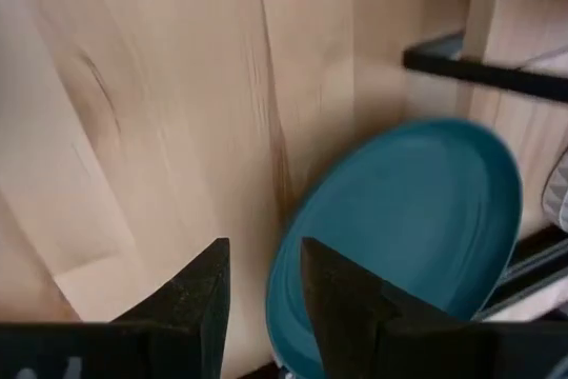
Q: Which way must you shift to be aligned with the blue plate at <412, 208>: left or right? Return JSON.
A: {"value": "right"}
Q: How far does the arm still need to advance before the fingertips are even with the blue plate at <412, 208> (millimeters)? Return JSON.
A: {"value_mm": 121}
